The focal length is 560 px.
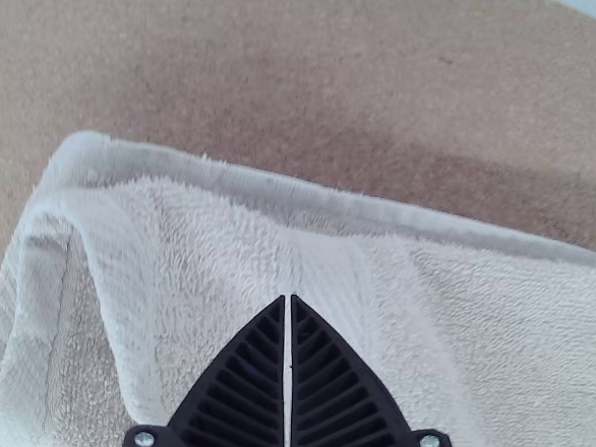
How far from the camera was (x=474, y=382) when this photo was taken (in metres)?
0.187

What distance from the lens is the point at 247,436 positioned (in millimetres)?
105

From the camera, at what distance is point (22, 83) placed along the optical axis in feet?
0.661

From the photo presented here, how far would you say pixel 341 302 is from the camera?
0.615 ft

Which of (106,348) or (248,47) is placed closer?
(106,348)

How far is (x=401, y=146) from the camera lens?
20.5cm

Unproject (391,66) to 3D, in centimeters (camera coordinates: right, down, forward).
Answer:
(3.6, -6.2, 21.0)

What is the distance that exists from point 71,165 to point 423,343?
14.2cm

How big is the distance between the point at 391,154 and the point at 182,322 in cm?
9.6

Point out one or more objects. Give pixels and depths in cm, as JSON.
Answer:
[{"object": "towel", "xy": [513, 330], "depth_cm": 19.1}]

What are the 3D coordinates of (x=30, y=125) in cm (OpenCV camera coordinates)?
(-10.8, -4.1, 19.9)

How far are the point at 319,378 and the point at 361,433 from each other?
2.0 cm

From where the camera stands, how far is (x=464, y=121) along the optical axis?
20.8 centimetres

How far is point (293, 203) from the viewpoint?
0.650 ft

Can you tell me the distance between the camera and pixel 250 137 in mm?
203
